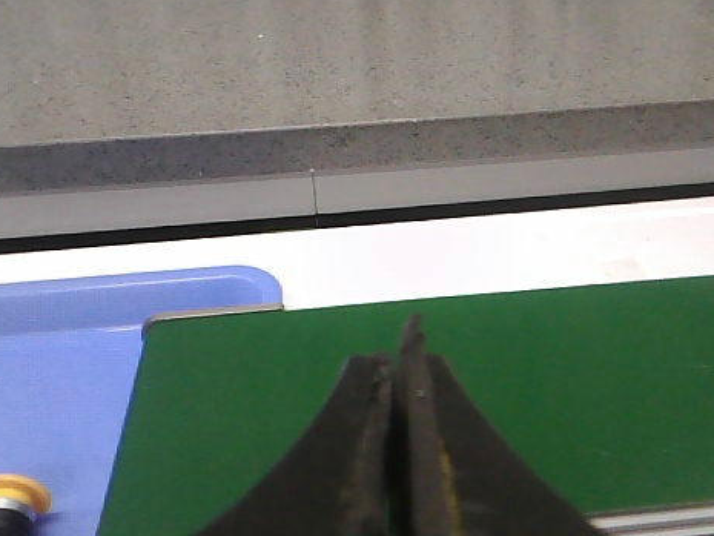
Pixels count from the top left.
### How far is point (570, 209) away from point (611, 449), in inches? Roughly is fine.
12 in

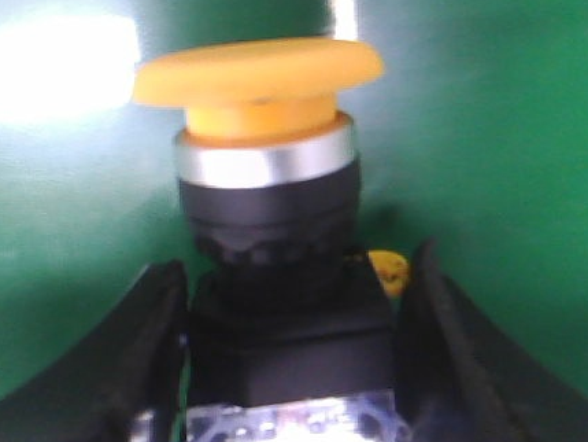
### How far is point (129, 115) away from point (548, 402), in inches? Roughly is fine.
3 in

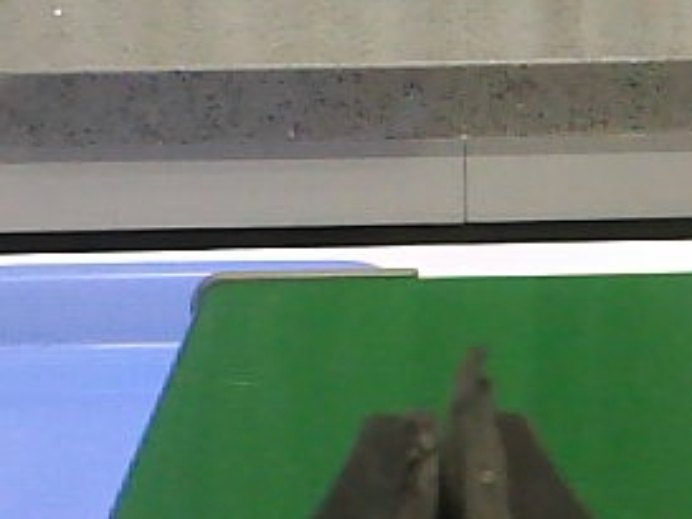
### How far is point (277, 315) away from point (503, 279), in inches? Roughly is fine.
3 in

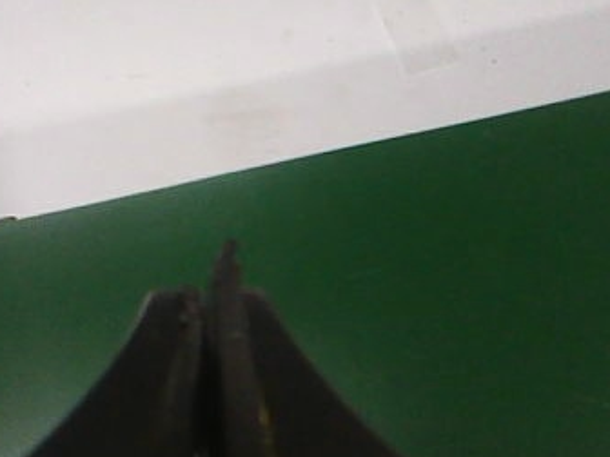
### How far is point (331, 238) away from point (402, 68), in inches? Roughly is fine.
6 in

